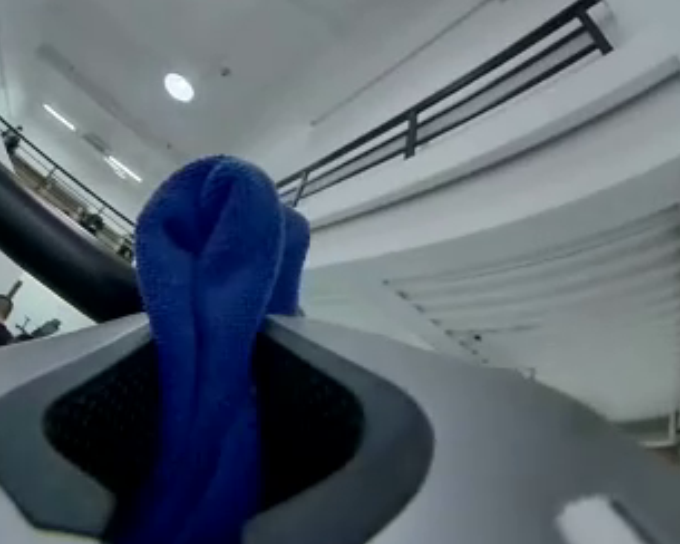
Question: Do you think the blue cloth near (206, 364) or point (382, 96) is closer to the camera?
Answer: The blue cloth near (206, 364) sits closer.

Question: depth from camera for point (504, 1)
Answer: Point (504, 1) sits about 2.17 m away.

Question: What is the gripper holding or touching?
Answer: No gripper is clearly visible

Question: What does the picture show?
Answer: A tilted, low view of a blue cloth poking up from a dark recess in a grey and white object, inside a large white room with black railings and ceiling lights.

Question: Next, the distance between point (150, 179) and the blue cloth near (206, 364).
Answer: 7.51 m

